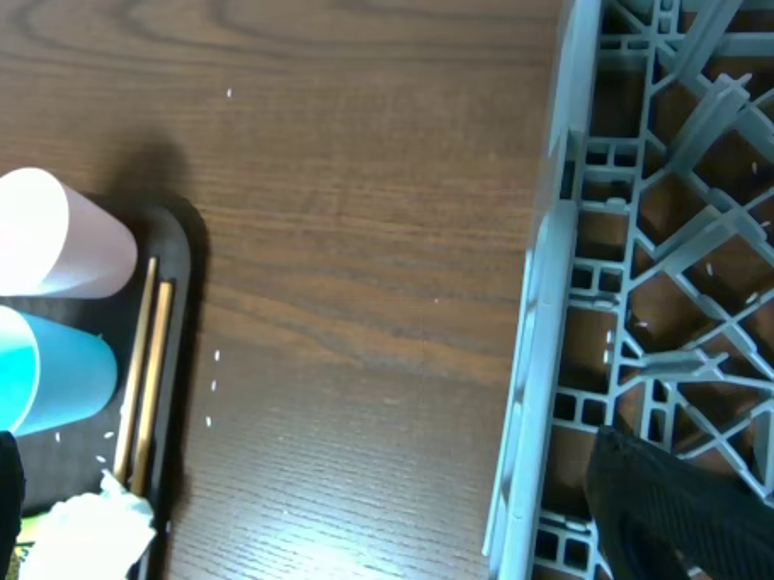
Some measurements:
To push the pink cup at (51, 249) off the farther of the photo's left and right edges, which side of it do I poke, left or right? Answer: Left.
From the camera's view, if a tape measure were pulled out from the gripper to reach the light-blue cup at (51, 369), which way would it extend, left or right? Answer: Left.
If the robot kept only the left half of the image, would the light-blue cup at (51, 369) still be visible? Answer: Yes.
Which side should I shove the pink cup at (51, 249) from, right or left, so it slides out of the frame across the closer side edge? Answer: Right.
